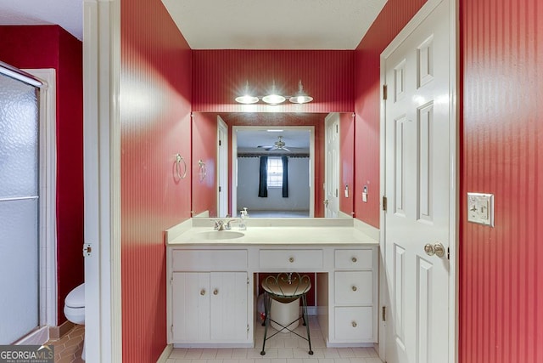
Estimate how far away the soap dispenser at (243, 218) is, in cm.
253.7
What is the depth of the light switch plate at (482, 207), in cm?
101.1
